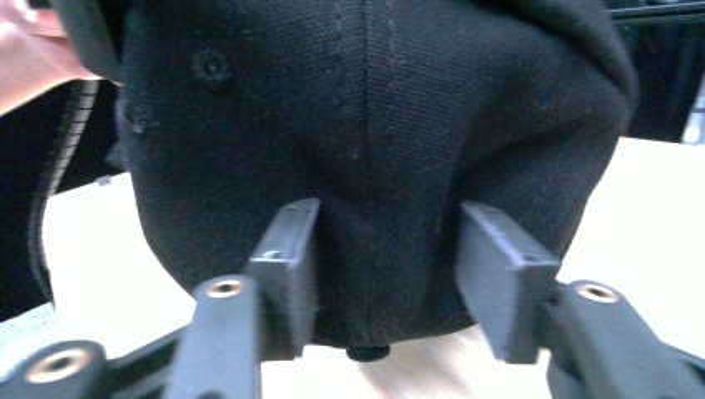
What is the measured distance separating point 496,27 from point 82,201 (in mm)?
595

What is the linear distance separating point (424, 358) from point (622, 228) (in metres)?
0.204

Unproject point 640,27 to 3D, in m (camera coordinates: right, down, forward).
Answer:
(0.684, -0.407, 0.850)

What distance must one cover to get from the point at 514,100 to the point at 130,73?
106 mm

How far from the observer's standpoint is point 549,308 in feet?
0.216

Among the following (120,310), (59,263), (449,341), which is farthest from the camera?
(59,263)

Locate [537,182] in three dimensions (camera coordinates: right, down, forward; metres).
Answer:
(0.050, -0.005, 0.097)

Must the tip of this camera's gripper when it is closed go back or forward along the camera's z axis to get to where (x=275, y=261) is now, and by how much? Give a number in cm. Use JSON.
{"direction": "back", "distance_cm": 4.5}

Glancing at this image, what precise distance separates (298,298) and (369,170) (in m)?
0.045

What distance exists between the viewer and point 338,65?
9.3 centimetres

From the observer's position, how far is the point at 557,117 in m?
0.109

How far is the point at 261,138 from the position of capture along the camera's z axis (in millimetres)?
108

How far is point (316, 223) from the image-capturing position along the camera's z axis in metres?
0.091

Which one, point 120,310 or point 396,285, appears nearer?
point 396,285

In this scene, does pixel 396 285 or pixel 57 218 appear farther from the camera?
pixel 57 218

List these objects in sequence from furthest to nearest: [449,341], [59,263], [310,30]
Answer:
[59,263], [449,341], [310,30]

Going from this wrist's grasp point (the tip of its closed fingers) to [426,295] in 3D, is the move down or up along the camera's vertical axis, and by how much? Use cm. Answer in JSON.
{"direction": "down", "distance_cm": 2.3}

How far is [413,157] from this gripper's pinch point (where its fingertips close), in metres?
0.023

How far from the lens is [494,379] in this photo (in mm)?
192

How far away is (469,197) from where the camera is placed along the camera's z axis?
98mm

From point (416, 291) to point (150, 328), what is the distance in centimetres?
24.1

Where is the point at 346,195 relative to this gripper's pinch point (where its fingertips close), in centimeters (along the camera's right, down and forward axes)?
(-1.0, -0.8, -0.7)

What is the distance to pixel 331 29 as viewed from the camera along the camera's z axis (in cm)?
9.1

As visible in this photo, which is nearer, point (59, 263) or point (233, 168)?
point (233, 168)

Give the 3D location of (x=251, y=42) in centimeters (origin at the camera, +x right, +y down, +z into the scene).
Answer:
(-2.6, -4.1, 9.4)

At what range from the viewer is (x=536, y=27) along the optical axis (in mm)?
102
